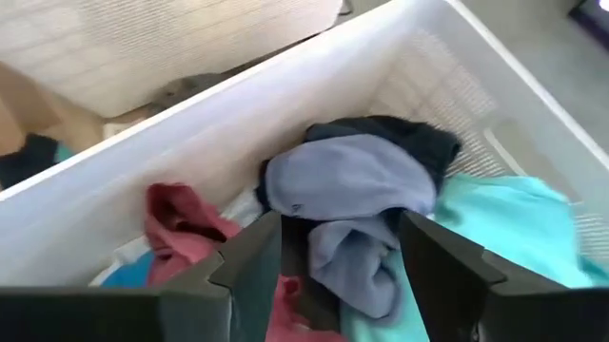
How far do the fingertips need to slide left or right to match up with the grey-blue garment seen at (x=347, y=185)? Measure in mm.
16 mm to the right.
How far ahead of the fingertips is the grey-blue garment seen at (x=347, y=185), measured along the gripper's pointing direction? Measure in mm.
98 mm.
